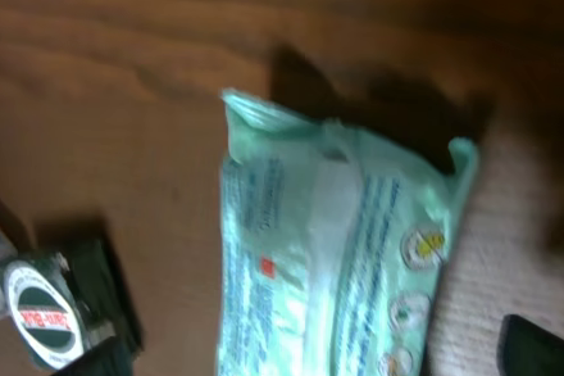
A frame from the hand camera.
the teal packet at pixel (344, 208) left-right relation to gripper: Right.
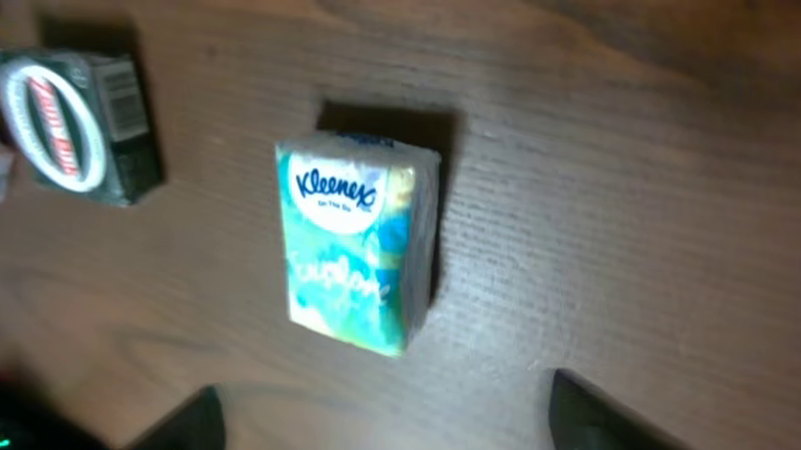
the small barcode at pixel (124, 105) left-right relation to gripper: Left.
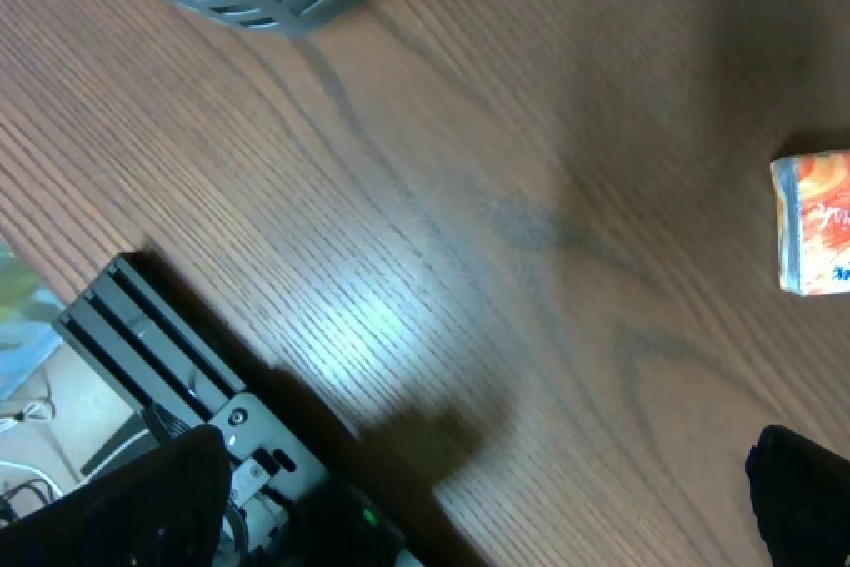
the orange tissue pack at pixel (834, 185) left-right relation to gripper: Right.
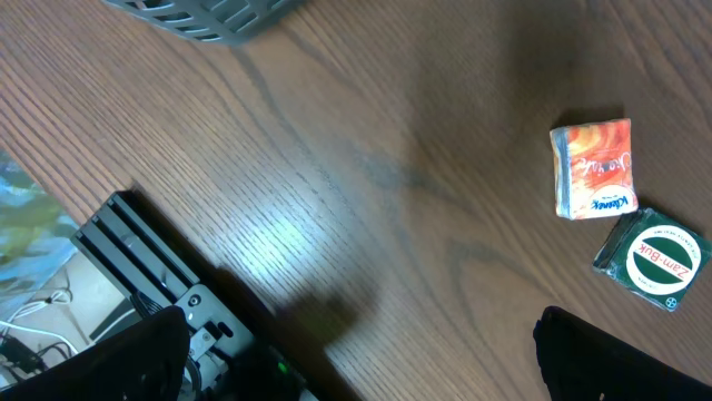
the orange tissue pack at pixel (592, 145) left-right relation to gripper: Right.
